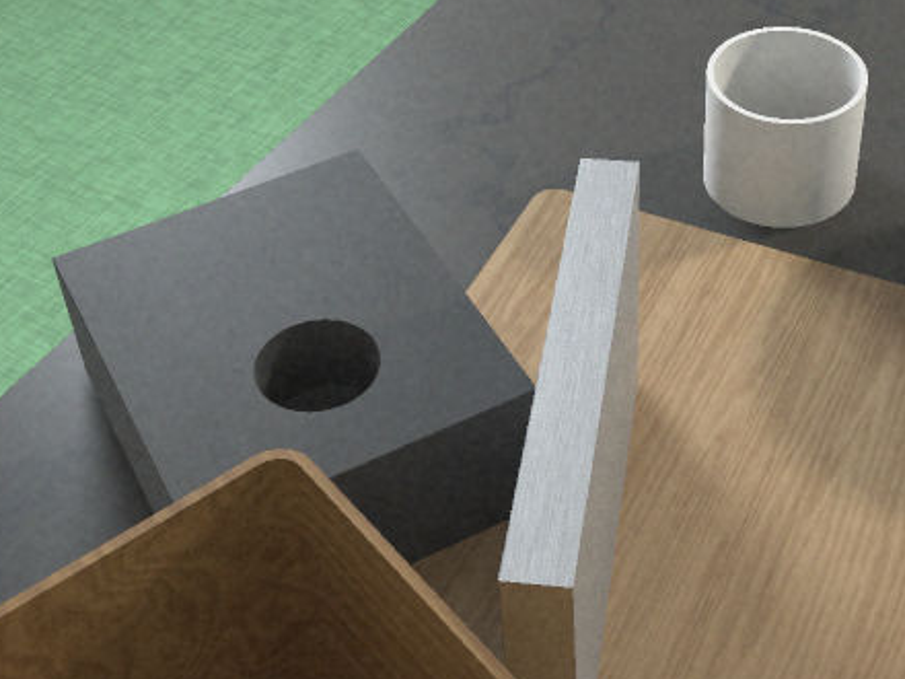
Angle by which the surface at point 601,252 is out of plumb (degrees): 90
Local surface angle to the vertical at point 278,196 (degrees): 90
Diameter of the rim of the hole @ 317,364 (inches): 2.0
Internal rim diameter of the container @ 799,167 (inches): 2.8
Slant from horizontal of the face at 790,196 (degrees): 90
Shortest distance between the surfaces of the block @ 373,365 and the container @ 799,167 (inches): 6.4
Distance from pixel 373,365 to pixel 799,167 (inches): 9.1
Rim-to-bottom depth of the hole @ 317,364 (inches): 1.5
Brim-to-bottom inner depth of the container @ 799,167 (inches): 2.4
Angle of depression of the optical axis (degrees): 46
